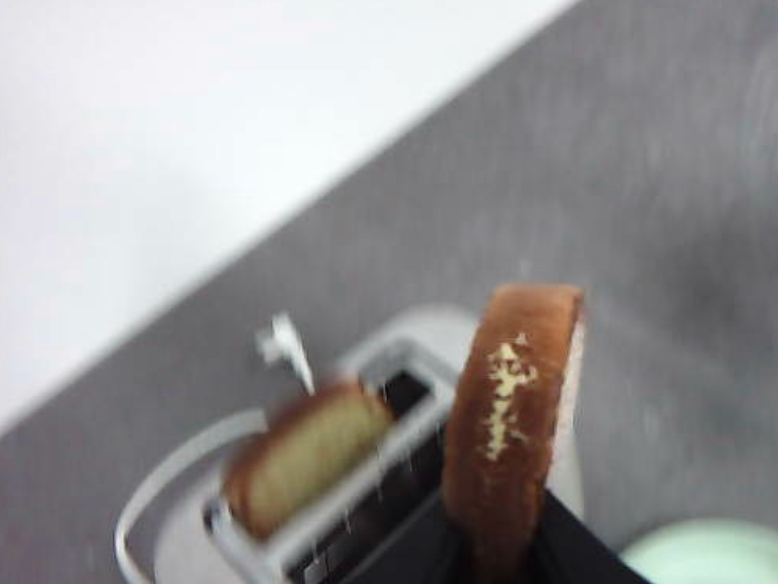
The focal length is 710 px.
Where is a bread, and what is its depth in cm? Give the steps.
Location: (324, 432)
Endpoints: (234, 513), (370, 394)
Span in pixels = √((370 - 234)² + (513 - 394)²) = 181 px
True span ≈ 10.1 cm
Distance from the camera = focal length × true span / span in pixels = 710 × 10.1 / 181 = 39.6 cm
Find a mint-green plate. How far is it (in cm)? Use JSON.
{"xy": [753, 581], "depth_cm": 50.0}
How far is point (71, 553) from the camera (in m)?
0.63
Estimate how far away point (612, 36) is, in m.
0.90
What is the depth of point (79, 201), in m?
0.65
